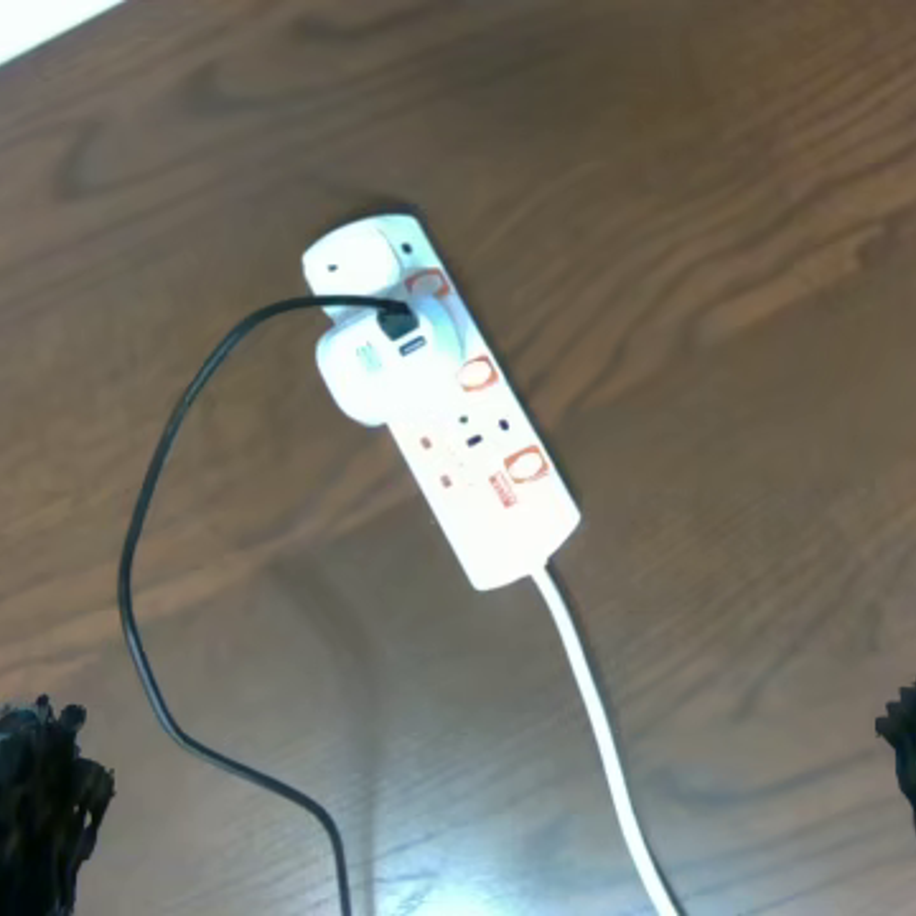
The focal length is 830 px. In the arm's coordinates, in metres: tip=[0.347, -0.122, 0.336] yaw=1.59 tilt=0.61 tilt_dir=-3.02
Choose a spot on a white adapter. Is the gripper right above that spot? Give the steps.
White adapter: pixel (413, 377)
Where the gripper would land: (508, 640)
Gap right in the picture ~ -0.045 m
Gap up in the picture ~ 0.125 m
Picture right, in the arm's axes = (cos(yaw), sin(yaw)) = (cos(1.59), sin(1.59)) = (-0.019, 1.000)
Picture up, in the arm's axes = (-sin(yaw), cos(yaw)) = (-1.000, -0.019)
Move = gap right * picture right + gap up * picture up = -0.045 * (-0.019, 1.000) + 0.125 * (-1.000, -0.019) = (-0.124, -0.047) m
New position = tip + move = (0.347, -0.122) + (-0.124, -0.047) = (0.223, -0.169) m
Length of the move = sqrt((-0.124)**2 + (-0.047)**2) = 0.133 m
Lined up (within 0.02 m)? 0.133 >= 0.02, so no
